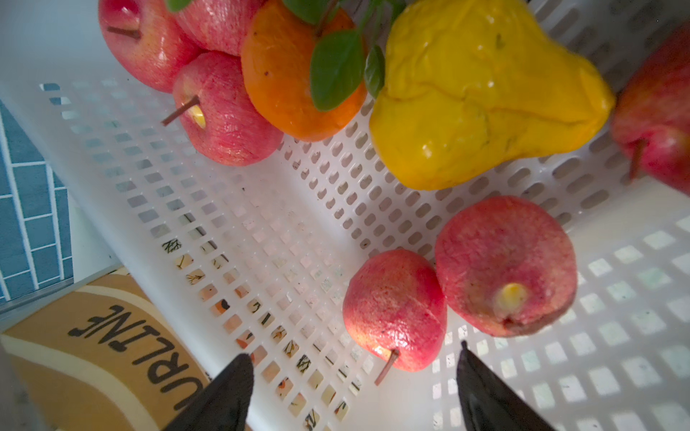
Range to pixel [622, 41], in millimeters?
96

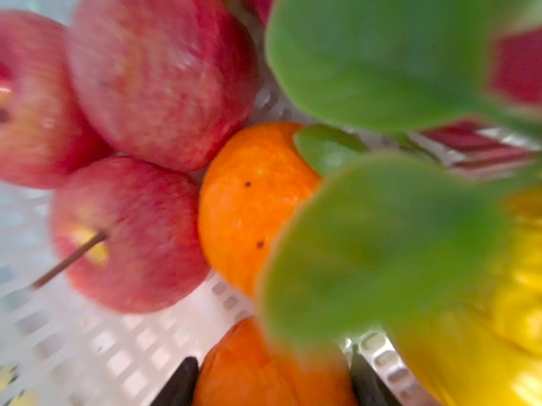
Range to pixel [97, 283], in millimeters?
91

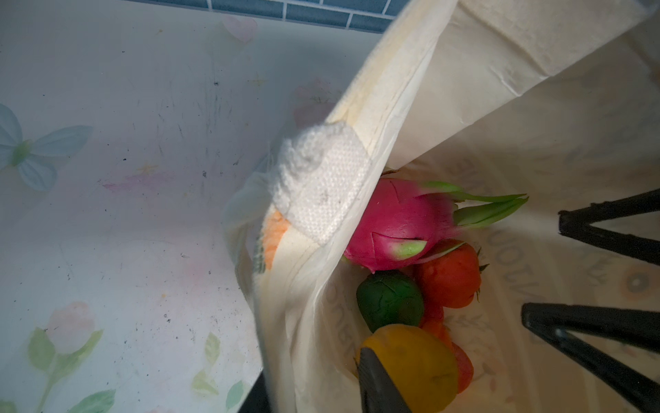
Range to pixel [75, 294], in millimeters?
245

